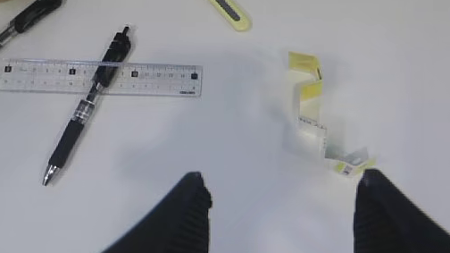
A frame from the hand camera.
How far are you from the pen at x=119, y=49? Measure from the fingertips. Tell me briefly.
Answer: Distance is 12.1in.
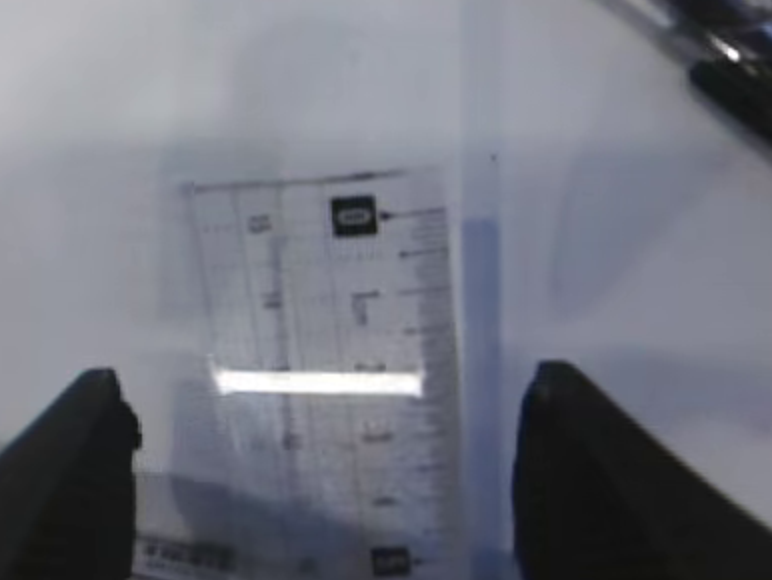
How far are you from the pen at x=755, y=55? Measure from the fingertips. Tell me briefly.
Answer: Distance is 2.6in.
